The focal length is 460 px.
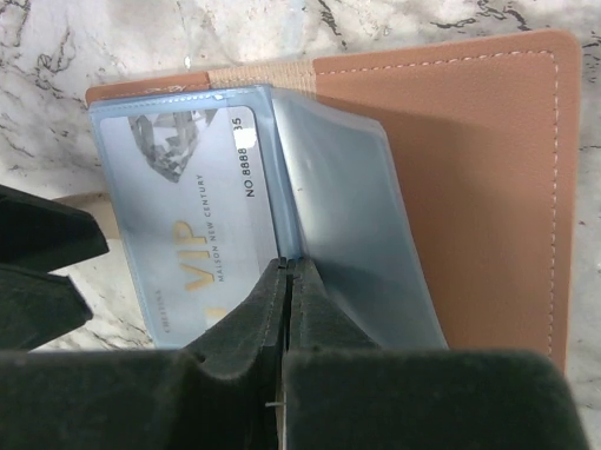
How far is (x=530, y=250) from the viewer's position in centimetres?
10.8

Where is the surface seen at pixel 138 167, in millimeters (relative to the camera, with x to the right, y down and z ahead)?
(-53, -19, 152)

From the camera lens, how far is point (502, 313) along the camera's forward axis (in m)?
0.118

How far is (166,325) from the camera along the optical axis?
17.5cm

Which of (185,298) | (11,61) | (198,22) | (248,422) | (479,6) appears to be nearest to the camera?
(248,422)

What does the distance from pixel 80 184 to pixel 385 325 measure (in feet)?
0.490

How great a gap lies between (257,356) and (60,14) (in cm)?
16.1

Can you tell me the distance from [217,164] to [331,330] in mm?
73

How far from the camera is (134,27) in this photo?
155 millimetres

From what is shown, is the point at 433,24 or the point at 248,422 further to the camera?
the point at 433,24

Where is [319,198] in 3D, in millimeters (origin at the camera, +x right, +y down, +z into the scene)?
(5, -7, 127)

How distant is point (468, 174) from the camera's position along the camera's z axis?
0.348 feet

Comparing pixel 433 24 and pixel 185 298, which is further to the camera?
pixel 185 298

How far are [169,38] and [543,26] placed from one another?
111 millimetres

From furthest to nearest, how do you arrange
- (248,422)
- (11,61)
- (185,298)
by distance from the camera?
(11,61) → (185,298) → (248,422)

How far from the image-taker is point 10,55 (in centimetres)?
19.7

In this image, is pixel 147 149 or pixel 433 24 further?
pixel 147 149

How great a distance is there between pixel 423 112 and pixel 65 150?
0.529 feet

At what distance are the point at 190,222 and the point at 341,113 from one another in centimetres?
6.7

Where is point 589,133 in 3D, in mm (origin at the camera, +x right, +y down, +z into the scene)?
(64, -20, 98)

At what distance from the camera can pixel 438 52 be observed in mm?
98

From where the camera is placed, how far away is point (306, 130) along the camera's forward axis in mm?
121

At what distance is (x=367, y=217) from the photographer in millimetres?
119
